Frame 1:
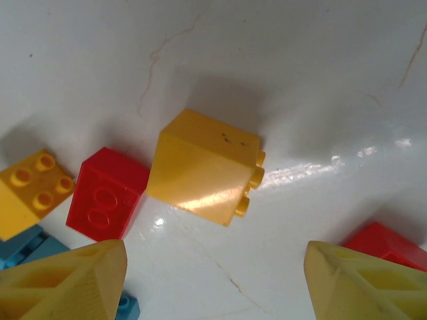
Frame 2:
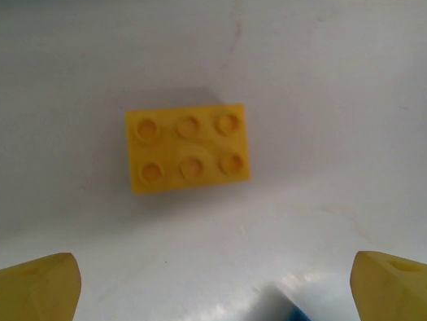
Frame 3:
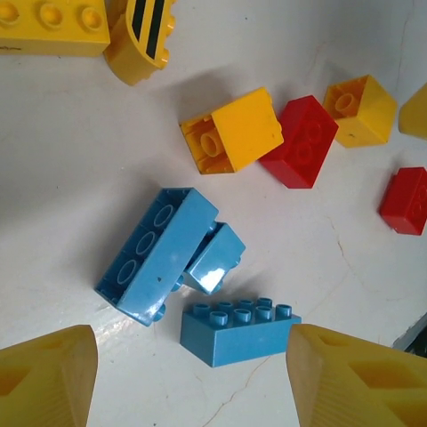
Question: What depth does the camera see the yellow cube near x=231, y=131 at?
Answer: The depth at the yellow cube near x=231, y=131 is 0.171 m.

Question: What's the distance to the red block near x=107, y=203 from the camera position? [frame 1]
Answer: From where the picture was taken, the red block near x=107, y=203 is about 0.133 m away.

